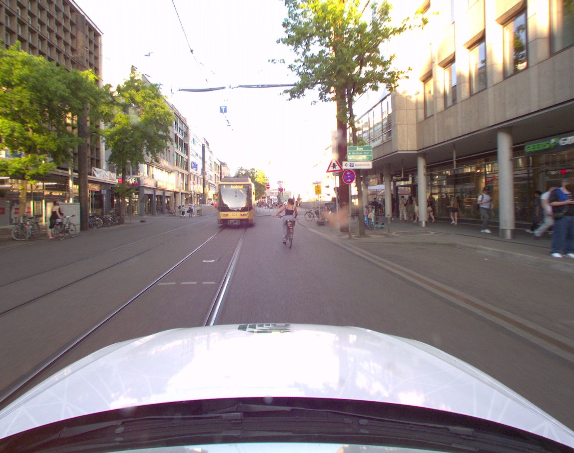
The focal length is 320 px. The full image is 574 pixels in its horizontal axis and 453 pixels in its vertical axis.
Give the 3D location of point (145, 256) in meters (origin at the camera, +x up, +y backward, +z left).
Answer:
(-0.90, -9.64, 4.37)

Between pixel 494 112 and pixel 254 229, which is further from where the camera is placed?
pixel 254 229

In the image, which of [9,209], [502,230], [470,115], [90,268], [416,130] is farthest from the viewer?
[9,209]

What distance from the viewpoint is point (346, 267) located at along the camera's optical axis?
26.1ft

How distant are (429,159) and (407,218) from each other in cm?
689

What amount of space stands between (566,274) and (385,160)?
13345 mm

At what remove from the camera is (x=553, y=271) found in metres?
7.32

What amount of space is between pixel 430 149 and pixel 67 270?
1567cm

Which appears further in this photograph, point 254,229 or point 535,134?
point 254,229

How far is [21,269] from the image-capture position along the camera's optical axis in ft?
24.9

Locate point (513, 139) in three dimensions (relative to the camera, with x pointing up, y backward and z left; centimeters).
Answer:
(364, -1409, -939)

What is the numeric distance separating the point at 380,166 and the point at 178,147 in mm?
46485

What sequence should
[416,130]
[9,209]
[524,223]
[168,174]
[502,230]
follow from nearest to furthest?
[502,230] → [524,223] → [416,130] → [9,209] → [168,174]

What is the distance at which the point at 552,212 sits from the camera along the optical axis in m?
8.09

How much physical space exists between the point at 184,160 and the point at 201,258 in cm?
5931

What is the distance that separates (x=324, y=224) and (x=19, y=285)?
59.7 ft

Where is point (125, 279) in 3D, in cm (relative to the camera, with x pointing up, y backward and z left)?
(-108, -652, 339)

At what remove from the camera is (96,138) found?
22.9m

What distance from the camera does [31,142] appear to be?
507 inches

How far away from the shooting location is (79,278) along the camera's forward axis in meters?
6.80

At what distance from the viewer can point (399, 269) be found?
7766 millimetres

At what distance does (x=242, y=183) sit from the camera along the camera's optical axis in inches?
787

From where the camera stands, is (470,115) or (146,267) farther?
(470,115)
